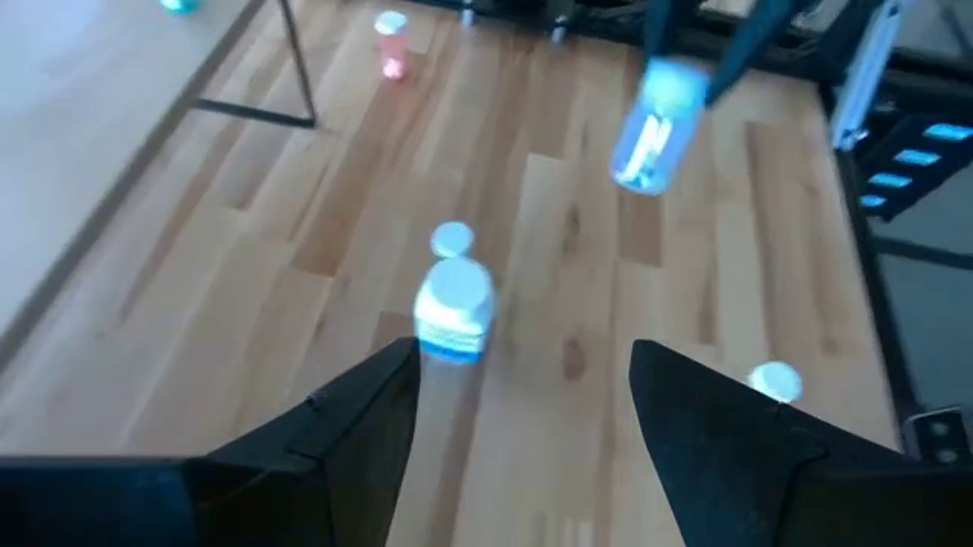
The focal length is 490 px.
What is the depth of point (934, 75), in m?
0.578
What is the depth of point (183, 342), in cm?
35.3
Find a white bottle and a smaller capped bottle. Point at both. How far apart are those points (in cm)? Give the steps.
White bottle: pixel (453, 309), depth ≈ 29.6 cm
Smaller capped bottle: pixel (450, 240), depth ≈ 34.5 cm
Difference across the image ≈ 4.5 cm
Depth difference = 34.5 - 29.6 = 4.9 cm
Distance = √(difference across the image² + depth difference²) = √(4.5² + 4.9²) = 6.7 cm
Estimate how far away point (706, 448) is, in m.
0.078
